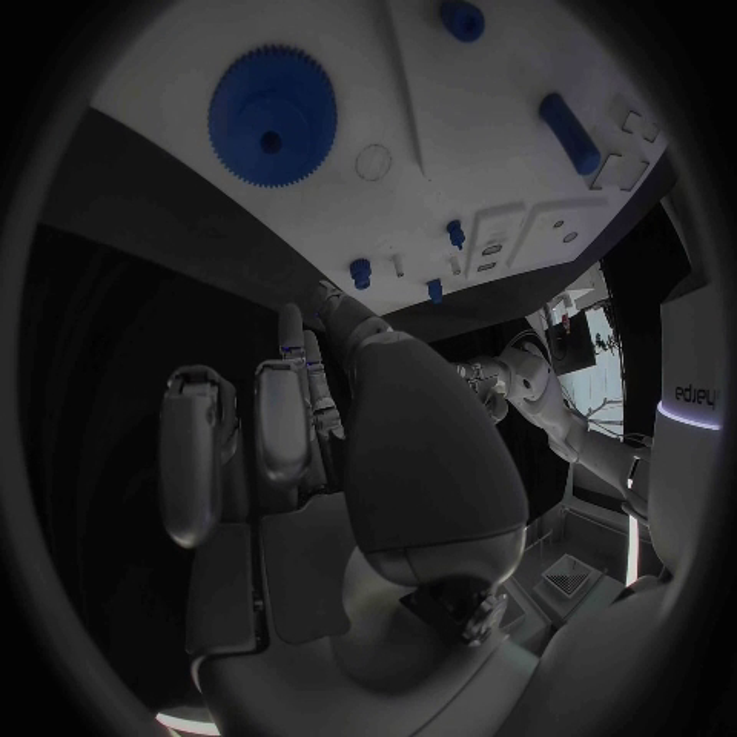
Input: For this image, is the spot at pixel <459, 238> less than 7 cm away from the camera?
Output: No.
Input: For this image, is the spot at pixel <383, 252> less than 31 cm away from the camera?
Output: Yes.
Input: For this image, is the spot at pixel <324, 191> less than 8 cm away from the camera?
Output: No.
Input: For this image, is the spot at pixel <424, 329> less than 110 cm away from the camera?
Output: Yes.
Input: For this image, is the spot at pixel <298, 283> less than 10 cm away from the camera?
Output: No.
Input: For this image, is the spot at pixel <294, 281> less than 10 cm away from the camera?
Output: No.
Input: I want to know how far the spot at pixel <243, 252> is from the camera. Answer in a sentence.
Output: I'd say 14.9 cm.
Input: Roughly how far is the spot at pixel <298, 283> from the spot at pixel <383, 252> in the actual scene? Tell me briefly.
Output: 9.6 cm or so.
